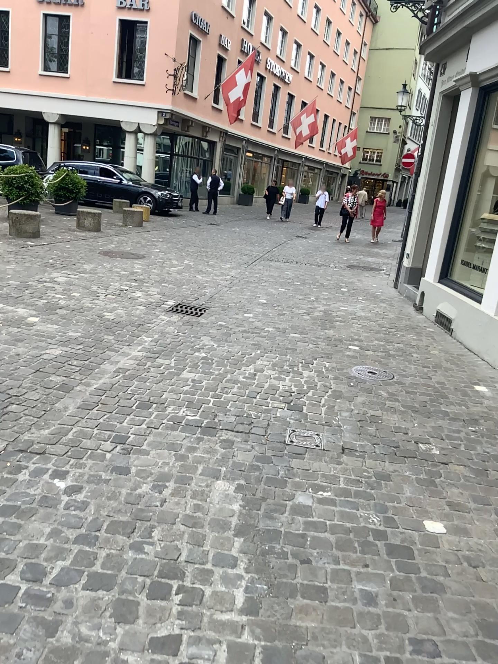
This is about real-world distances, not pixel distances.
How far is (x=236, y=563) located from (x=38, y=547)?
70 centimetres

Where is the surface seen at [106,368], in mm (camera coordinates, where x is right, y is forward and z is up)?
(-993, 3861, -306)

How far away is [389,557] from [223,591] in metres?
0.68

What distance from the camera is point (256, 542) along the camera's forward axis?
2.13m

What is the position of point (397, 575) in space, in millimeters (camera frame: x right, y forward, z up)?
(543, 2010, -916)

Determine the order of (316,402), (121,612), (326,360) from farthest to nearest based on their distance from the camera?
(326,360) > (316,402) > (121,612)

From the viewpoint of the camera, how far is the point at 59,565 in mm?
1876

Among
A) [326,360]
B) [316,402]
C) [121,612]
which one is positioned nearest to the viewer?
[121,612]

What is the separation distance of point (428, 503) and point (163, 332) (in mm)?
2974

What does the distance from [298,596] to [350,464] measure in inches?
41.7

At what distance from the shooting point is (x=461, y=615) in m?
1.85

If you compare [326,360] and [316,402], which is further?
[326,360]

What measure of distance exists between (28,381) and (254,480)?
168cm

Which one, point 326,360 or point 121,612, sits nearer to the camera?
point 121,612

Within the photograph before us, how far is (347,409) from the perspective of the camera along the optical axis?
3572 millimetres

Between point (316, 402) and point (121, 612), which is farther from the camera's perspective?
point (316, 402)

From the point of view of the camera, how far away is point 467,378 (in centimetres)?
450

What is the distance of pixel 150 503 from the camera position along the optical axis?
2.30 m

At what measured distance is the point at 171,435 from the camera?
2.95 metres

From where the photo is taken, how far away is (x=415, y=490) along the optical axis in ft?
8.63

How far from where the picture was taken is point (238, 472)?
2.64 m

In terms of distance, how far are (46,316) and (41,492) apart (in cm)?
287

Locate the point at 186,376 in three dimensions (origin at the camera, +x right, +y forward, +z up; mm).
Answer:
(-433, 3893, -363)
